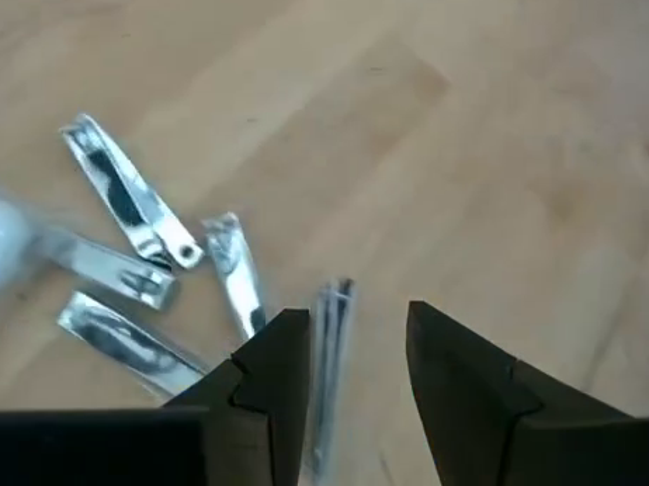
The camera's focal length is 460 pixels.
* **the silver tubes at column 128, row 211 side-to-side offset from the jaws (mm):** left: 89
* **fingertip approach offset of the silver tubes at column 128, row 211 (mm):** 88
